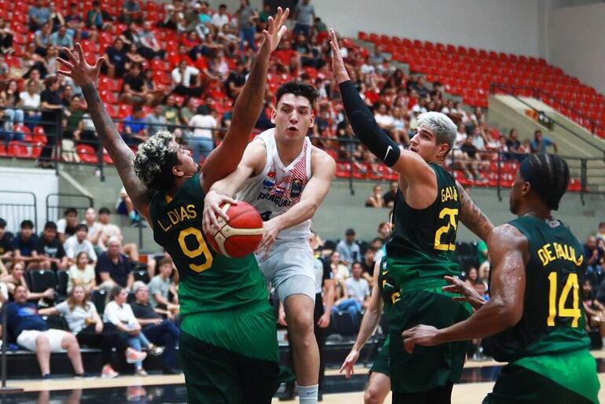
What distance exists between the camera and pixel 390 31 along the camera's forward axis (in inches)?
1041

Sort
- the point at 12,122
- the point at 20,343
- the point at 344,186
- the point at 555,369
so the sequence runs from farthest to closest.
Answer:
the point at 344,186
the point at 12,122
the point at 20,343
the point at 555,369

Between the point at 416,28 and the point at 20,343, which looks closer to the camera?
the point at 20,343

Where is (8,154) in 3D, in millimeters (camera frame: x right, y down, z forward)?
(-4535, -733, 14484)

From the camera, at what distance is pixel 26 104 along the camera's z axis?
14.8 metres

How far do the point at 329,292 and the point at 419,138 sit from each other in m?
5.91

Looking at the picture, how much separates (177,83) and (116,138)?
1275cm

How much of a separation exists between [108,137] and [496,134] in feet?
63.5

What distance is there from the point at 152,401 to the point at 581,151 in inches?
736

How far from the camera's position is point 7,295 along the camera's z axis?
442 inches

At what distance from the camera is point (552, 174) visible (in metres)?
3.94

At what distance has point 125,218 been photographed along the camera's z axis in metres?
14.9

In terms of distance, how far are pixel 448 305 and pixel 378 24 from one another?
2182 cm

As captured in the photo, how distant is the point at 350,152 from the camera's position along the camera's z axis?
707 inches

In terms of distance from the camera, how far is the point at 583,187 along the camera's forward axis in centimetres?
2194

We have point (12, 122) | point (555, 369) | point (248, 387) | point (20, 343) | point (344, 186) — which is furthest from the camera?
point (344, 186)

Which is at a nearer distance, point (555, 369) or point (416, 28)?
point (555, 369)

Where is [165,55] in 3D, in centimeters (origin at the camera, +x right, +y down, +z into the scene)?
(-270, -289, 1852)

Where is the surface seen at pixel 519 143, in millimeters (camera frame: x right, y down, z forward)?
(5418, -1460, 23438)

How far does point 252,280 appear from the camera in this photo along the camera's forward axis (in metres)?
4.54

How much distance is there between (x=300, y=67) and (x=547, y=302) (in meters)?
17.3

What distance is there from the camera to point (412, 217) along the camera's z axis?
16.9 ft

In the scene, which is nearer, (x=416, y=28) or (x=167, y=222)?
(x=167, y=222)
